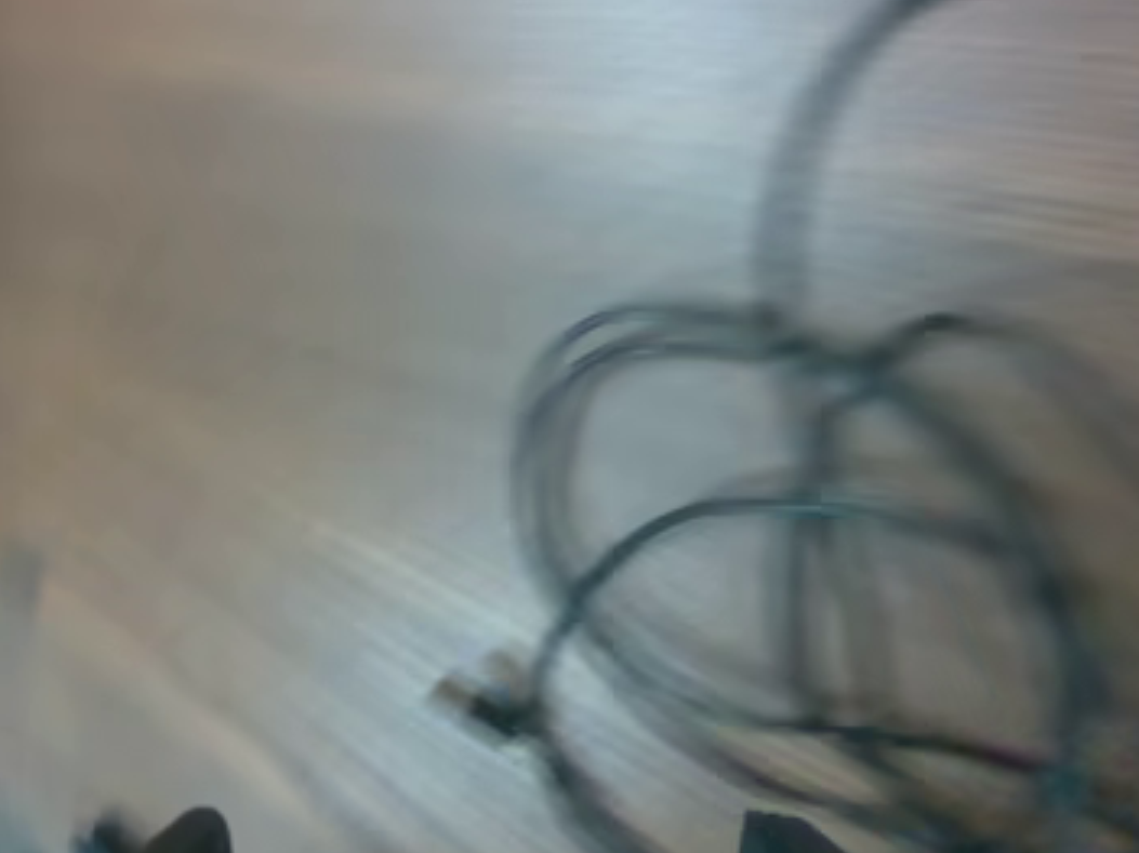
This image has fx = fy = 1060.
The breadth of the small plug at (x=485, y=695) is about 0.029 meters.
